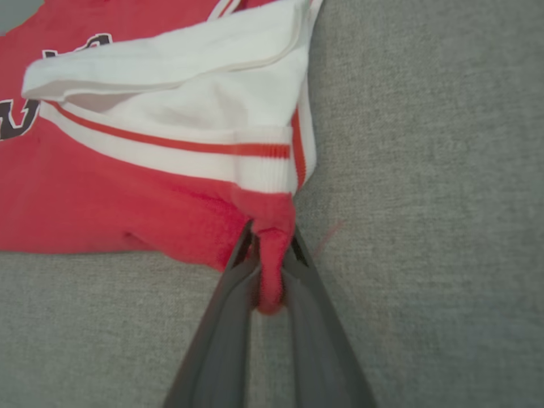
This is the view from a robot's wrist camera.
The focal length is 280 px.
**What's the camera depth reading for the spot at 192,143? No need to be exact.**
11 cm

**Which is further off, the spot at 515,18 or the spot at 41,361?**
the spot at 41,361

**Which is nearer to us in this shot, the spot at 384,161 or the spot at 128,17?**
the spot at 384,161

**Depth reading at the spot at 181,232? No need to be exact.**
11 cm

